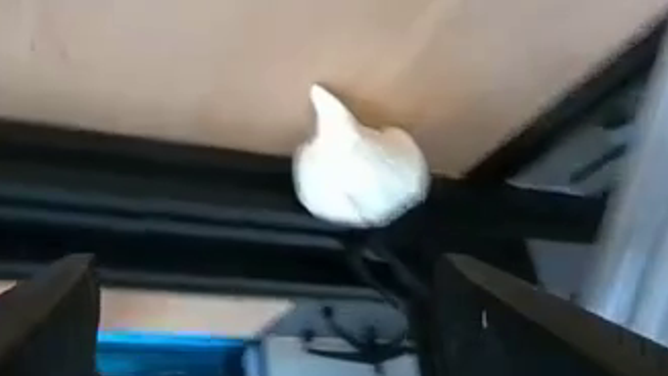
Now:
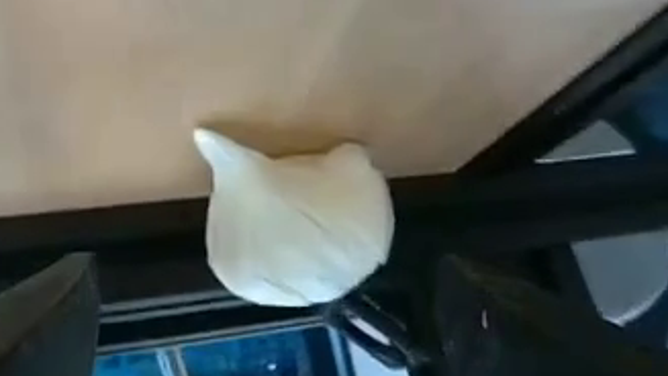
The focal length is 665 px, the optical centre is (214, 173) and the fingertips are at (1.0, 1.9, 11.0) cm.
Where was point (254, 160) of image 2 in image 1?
[347, 114]
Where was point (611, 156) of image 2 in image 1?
[554, 191]
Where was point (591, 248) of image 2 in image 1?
[540, 248]
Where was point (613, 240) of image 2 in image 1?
[553, 242]
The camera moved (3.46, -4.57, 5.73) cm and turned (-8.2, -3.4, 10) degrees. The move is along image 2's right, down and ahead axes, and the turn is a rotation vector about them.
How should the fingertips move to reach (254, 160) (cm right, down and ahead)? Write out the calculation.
In image 1: (347, 114)
Lens distortion: small
Without the rotation = (347, 114) rotated by (8.2, 3.4, -10) degrees = (371, -12)
Shift in y = -12 - 160 = -172 px
Pixels from centre = -12 - 173 = -185 px
Depth = (focal length · move down - pixels from centre · move ahead) / shift = (665 · (-4.57) - (-185) · 5.73) / (-172) = (-3039.05 - (-1060.05)) / (-172) = -1979 / (-172) = 11.5 cm
Right of the camera = (x - centre x) · depth / focal length = (254 - 214) · 11.5 / 665 = 0.7 cm
Down from the camera = (y - centre y) · depth / focal length = (160 - 173) · 11.5 / 665 = -0.2 cm
Offset = (right, down, depth) - fingertips = (0.7, -0.2, 11.5) - (1.0, 1.9, 11.0) = (-0.3, -2.1, 0.5) cm
Is that point where the fingertips would close? no
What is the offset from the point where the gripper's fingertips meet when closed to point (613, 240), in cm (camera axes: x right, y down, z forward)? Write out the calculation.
In image 1: (553, 242)
Lens distortion: small
Without the rotation = (553, 242) rotated by (8.2, 3.4, -10) degrees = (604, 82)
Shift in y = 82 - 240 = -158 px
Pixels from centre = 82 - 173 = -91 px
Depth = (focal length · move down - pixels from centre · move ahead) / shift = (665 · (-4.57) - (-91) · 5.73) / (-158) = (-3039.05 - (-521.43)) / (-158) = -2517.62 / (-158) = 15.9 cm
Right of the camera ≈ 9.7 cm
Down from the camera ≈ 1.6 cm
Offset = (right, down, depth) - fingertips = (9.7, 1.6, 15.9) - (1.0, 1.9, 11.0) = (8.7, -0.3, 4.9) cm
Is that point where the fingertips would close? no
